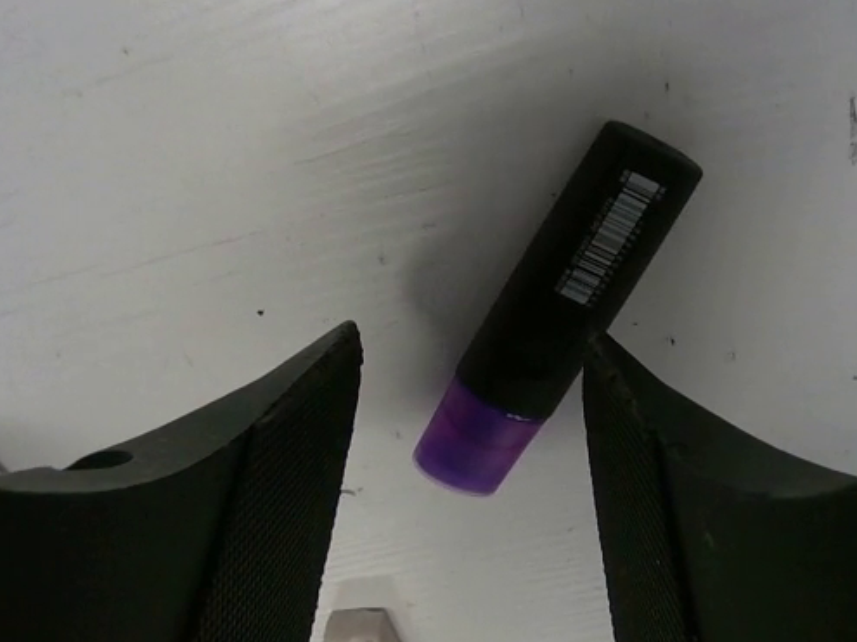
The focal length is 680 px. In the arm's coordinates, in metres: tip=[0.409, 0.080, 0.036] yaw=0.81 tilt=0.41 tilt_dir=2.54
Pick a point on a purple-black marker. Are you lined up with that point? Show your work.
Purple-black marker: pixel (568, 291)
Spot straight below the gripper: (481, 285)
Offset right in the picture ≈ 0.021 m
Offset up in the picture ≈ 0.007 m
Picture right, in the arm's axes = (cos(yaw), sin(yaw)) = (cos(0.81), sin(0.81)) = (0.689, 0.724)
Picture up, in the arm's axes = (-sin(yaw), cos(yaw)) = (-0.724, 0.689)
Move = offset right × picture right + offset up × picture up = 0.021 × (0.689, 0.724) + 0.007 × (-0.724, 0.689) = (0.009, 0.020) m
Target = tip + move = (0.409, 0.080) + (0.009, 0.020) = (0.418, 0.100) m
Distance to move = √(0.009² + 0.020²) = 0.022 m
Lined up (within 0.02 m)? 0.022 ≥ 0.02, so no
